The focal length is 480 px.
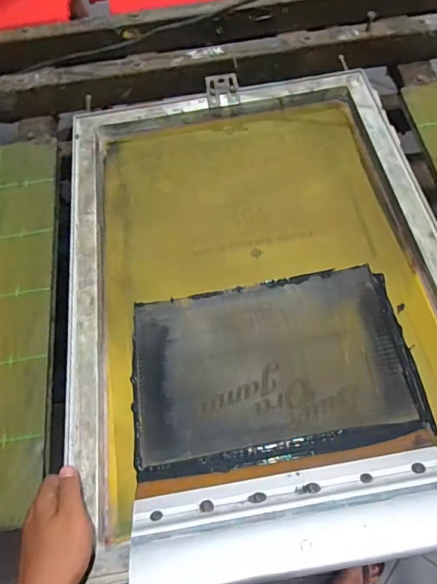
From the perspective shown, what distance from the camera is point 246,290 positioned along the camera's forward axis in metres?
0.60

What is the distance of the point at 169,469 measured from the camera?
0.49m

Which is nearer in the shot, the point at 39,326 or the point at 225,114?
the point at 39,326

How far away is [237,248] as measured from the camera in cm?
63.6

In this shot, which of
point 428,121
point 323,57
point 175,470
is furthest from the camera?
point 323,57

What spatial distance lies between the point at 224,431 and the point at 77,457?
0.15 metres

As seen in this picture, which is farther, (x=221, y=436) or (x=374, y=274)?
(x=374, y=274)

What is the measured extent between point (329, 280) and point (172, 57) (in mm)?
500

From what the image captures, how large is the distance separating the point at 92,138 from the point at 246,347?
0.43 meters

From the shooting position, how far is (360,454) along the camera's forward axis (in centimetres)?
46.6

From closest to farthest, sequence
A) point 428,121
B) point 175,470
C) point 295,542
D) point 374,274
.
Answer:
point 295,542
point 175,470
point 374,274
point 428,121

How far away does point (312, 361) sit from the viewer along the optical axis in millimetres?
542

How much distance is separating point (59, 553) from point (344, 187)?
561mm

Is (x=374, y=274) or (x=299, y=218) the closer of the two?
(x=374, y=274)

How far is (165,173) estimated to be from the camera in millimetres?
713

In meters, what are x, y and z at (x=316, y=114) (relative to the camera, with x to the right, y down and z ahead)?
(0.155, -0.279, 0.767)

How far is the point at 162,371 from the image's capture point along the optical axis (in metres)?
0.55

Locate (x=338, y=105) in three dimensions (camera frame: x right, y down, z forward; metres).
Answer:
(0.193, -0.296, 0.773)

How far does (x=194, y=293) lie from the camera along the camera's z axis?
61.0 cm

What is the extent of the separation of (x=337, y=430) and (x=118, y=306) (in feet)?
1.00

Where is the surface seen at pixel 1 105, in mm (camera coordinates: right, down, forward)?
(-373, -318, 848)

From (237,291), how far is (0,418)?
12.85 inches

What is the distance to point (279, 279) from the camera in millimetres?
608
